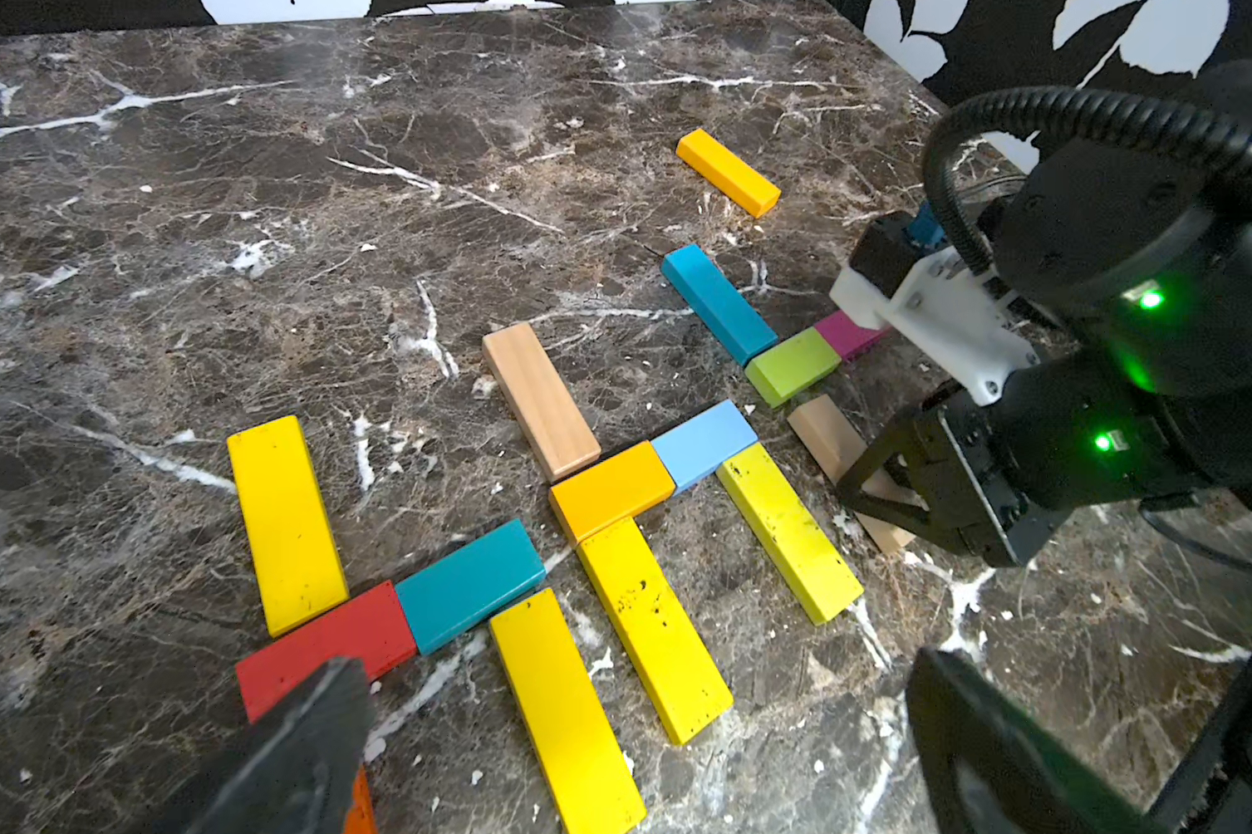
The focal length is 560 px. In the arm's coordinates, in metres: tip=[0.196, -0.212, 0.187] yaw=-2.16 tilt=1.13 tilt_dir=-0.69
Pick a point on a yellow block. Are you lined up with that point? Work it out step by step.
Yellow block: pixel (574, 739)
Where the gripper would land if lowered vertically: (541, 755)
Offset right in the picture ≈ 0.012 m
Offset up in the picture ≈ 0.005 m
Picture right, in the arm's axes = (cos(yaw), sin(yaw)) = (cos(-2.16), sin(-2.16)) = (-0.556, -0.831)
Picture up, in the arm's axes = (-sin(yaw), cos(yaw)) = (0.831, -0.556)
Move = offset right × picture right + offset up × picture up = 0.012 × (-0.556, -0.831) + 0.005 × (0.831, -0.556) = (-0.003, -0.013) m
New position = tip + move = (0.196, -0.212) + (-0.003, -0.013) = (0.193, -0.225) m
Distance to move = √((-0.003)² + (-0.013)²) = 0.013 m
Lined up (within 0.02 m)? 0.013 < 0.02, so yes
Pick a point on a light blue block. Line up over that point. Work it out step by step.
Light blue block: pixel (707, 439)
Where the gripper would land if lowered vertically: (541, 755)
Offset right in the picture ≈ 0.079 m
Offset up in the picture ≈ 0.141 m
Picture right, in the arm's axes = (cos(yaw), sin(yaw)) = (cos(-2.16), sin(-2.16)) = (-0.556, -0.831)
Picture up, in the arm's axes = (-sin(yaw), cos(yaw)) = (0.831, -0.556)
Move = offset right × picture right + offset up × picture up = 0.079 × (-0.556, -0.831) + 0.141 × (0.831, -0.556) = (0.073, -0.144) m
New position = tip + move = (0.196, -0.212) + (0.073, -0.144) = (0.269, -0.356) m
Distance to move = √(0.073² + (-0.144)²) = 0.161 m
Lined up already (within 0.02 m)? 0.161 ≥ 0.02, so no
